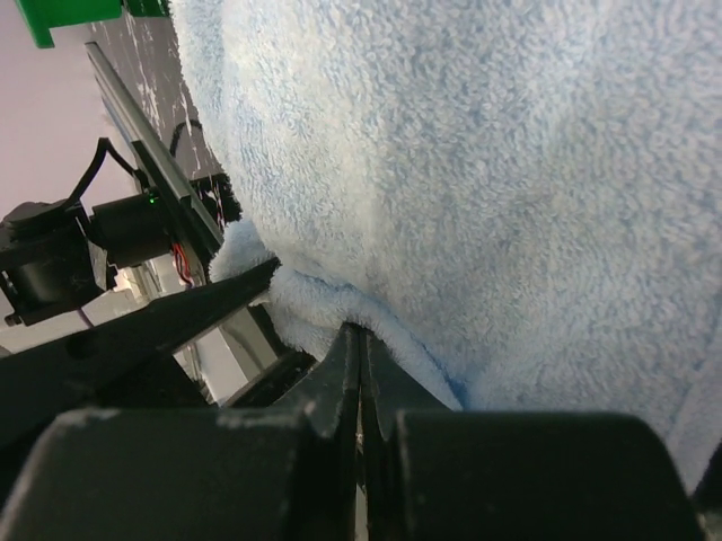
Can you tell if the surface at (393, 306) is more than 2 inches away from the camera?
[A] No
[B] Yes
[B] Yes
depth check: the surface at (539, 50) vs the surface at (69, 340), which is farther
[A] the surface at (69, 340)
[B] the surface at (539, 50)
[A] the surface at (69, 340)
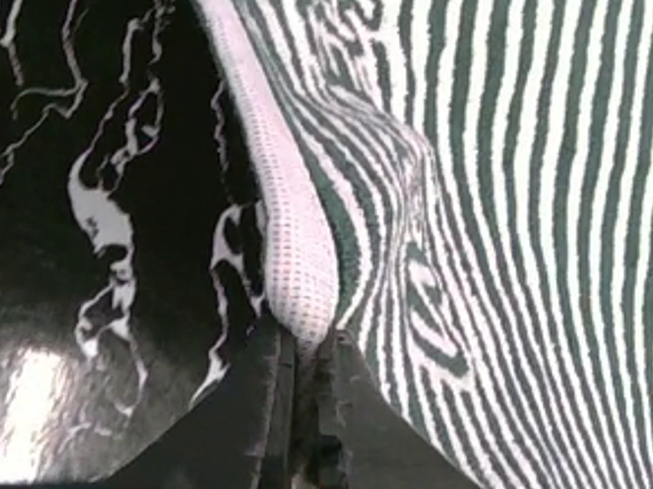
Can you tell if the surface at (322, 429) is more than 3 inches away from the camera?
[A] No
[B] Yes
[B] Yes
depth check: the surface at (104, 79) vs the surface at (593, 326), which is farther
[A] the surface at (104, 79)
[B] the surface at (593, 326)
[B] the surface at (593, 326)
